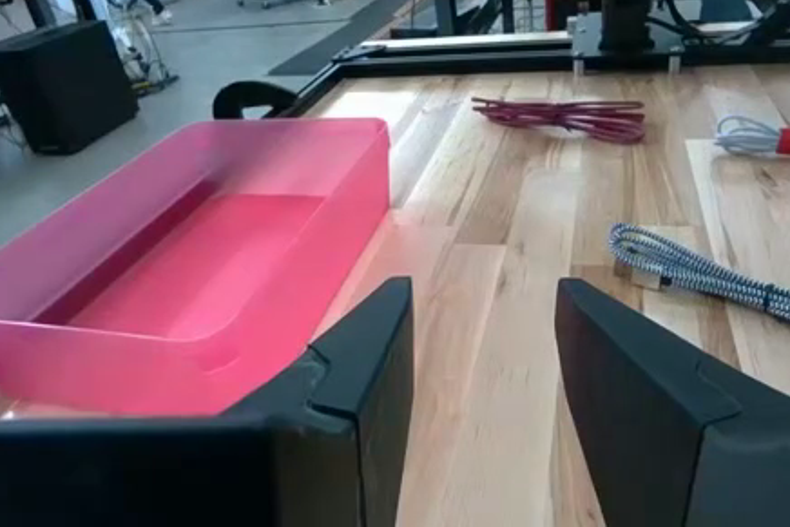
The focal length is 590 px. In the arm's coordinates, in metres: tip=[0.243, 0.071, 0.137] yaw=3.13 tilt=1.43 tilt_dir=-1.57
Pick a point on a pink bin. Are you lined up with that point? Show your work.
Pink bin: pixel (171, 265)
Going straight down, the gripper lands: below the image
Gap right in the image ≈ -0.227 m
Gap up in the image ≈ 0.262 m
Image right, in the arm's axes = (cos(yaw), sin(yaw)) = (cos(3.13), sin(3.13)) = (-1.000, 0.012)
Image up, in the arm's axes = (-sin(yaw), cos(yaw)) = (-0.012, -1.000)
Move = gap right · image right + gap up · image up = -0.227 · (-1.000, 0.012) + 0.262 · (-0.012, -1.000) = (0.224, -0.265) m
Goal = tip + move = (0.243, 0.071) + (0.224, -0.265) = (0.467, -0.194) m
Distance to move = √(0.224² + (-0.265)²) = 0.347 m
Lined up (within 0.02 m)? 0.347 ≥ 0.02, so no
